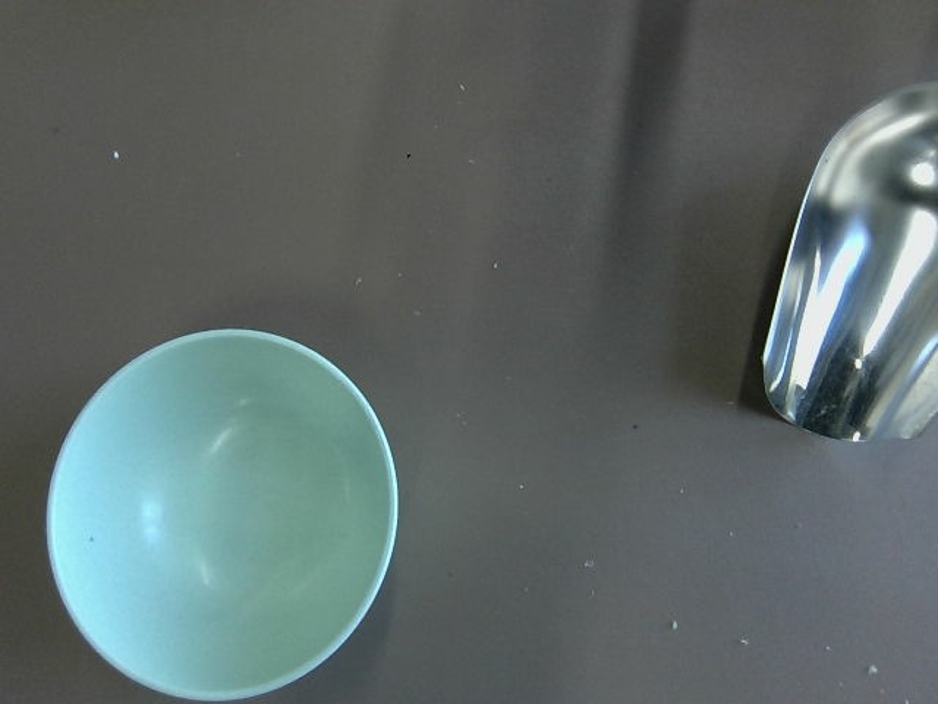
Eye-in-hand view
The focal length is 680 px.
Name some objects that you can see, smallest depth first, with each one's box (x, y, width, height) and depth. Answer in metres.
- shiny metal scoop: [762, 82, 176, 359], 0.288 m
- light green bowl: [47, 330, 350, 370], 0.309 m

